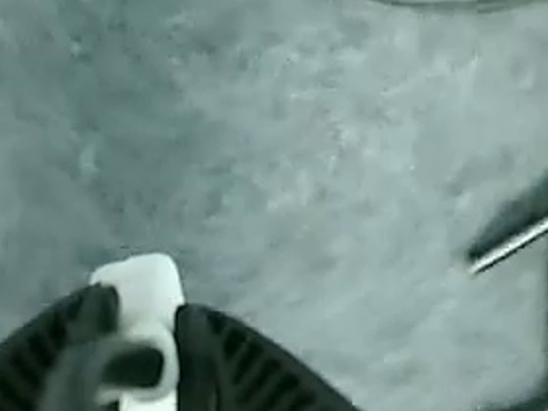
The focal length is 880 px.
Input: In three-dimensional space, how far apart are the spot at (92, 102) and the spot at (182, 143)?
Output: It comes to 2.4 cm.
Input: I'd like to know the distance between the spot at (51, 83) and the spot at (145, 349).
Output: Roughly 11.2 cm in a straight line.
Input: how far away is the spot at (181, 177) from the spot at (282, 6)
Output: Roughly 4.9 cm in a straight line.
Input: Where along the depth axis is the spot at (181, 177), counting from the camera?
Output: Approximately 20.8 cm.
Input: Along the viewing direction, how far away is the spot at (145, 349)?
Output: I'd estimate 11.7 cm.
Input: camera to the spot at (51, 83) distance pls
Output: The camera is 21.1 cm from the spot at (51, 83).
